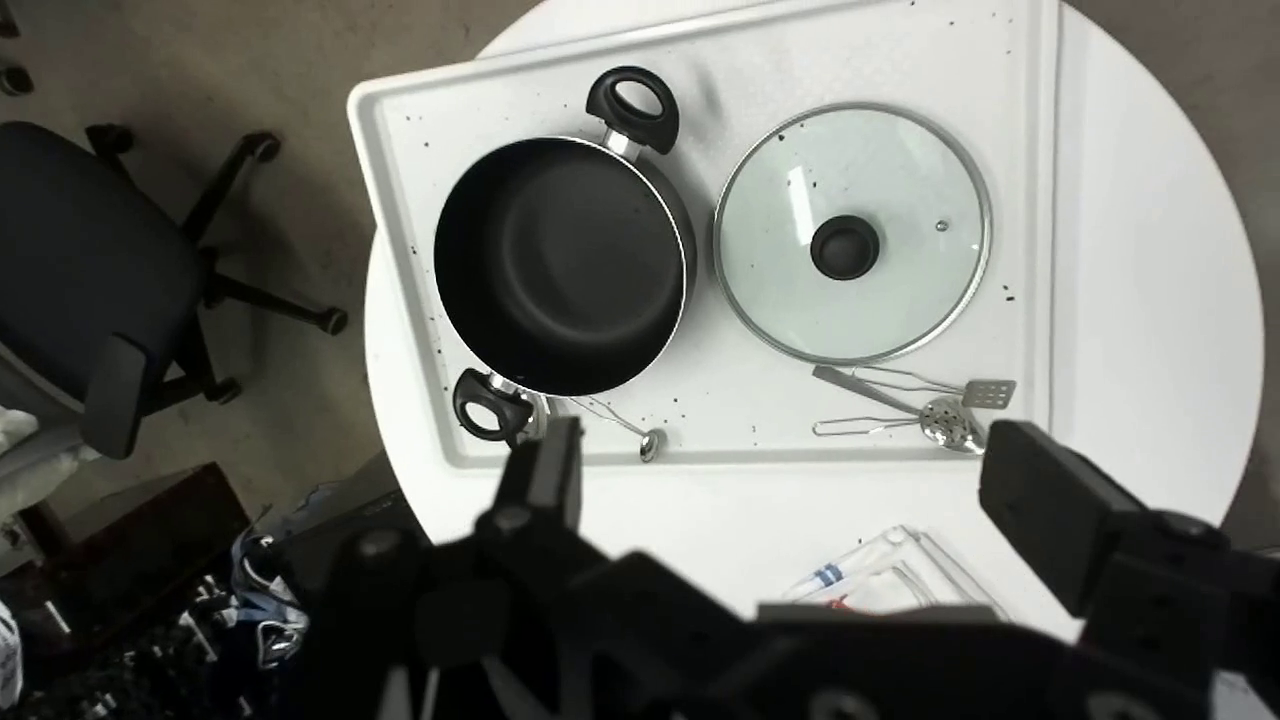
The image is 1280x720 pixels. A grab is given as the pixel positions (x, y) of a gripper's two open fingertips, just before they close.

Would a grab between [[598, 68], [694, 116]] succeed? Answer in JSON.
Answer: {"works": true}

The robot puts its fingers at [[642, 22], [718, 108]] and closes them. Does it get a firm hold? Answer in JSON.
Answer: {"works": false, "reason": "slips"}

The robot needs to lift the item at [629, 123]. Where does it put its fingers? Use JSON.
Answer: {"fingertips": [[627, 174], [700, 103]]}

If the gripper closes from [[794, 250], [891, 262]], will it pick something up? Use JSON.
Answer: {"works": true}

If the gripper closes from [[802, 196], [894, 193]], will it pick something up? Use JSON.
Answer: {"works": false, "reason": "misses"}

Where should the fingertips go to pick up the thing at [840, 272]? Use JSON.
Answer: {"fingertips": [[800, 243], [888, 245]]}

